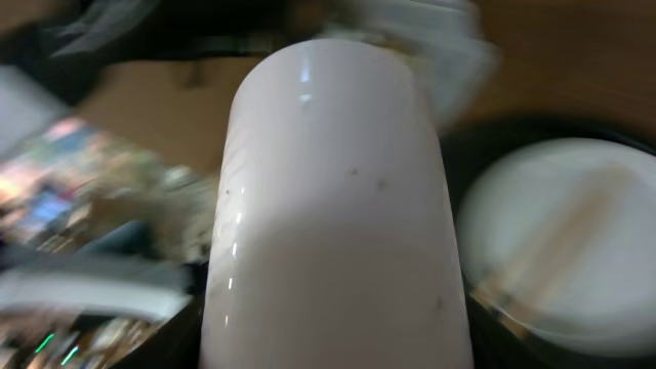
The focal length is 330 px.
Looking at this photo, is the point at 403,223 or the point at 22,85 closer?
the point at 403,223

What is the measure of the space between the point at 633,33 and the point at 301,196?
462 mm

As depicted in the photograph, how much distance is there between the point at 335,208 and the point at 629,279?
335 mm

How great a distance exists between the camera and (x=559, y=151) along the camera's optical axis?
0.34 metres

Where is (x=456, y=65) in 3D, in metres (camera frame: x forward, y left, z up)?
(0.475, -0.189, 0.170)

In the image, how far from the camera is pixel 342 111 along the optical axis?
0.08 metres

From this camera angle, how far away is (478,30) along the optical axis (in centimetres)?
49.1

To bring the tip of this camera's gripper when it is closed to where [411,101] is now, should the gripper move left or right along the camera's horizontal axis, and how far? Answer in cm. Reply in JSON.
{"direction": "right", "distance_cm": 2.3}

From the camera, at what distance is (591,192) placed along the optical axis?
31.5 centimetres

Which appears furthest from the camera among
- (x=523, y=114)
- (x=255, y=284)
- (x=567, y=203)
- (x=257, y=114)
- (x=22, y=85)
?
(x=523, y=114)

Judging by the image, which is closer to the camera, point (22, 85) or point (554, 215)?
point (22, 85)

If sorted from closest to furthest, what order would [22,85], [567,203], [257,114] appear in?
[257,114], [22,85], [567,203]

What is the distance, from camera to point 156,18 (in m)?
0.20

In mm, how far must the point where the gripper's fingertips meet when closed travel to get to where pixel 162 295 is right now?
409

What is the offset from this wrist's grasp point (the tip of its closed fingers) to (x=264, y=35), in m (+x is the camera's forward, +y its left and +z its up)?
(0.143, 0.043, 0.141)

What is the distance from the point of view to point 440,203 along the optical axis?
0.264 feet

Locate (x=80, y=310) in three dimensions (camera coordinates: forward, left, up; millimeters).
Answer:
(388, 289, -149)

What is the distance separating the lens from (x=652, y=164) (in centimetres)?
28.3

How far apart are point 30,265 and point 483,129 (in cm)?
53.7

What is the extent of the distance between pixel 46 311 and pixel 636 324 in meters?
0.58

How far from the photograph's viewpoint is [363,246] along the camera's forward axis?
0.216 feet

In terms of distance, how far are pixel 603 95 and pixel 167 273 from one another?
1.821 feet

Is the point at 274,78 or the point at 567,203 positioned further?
the point at 567,203

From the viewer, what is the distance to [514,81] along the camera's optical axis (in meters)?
0.42

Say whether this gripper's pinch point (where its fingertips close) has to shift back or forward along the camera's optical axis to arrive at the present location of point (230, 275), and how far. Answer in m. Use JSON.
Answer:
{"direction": "back", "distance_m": 0.027}

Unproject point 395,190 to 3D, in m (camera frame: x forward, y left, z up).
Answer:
(0.073, -0.015, -0.001)
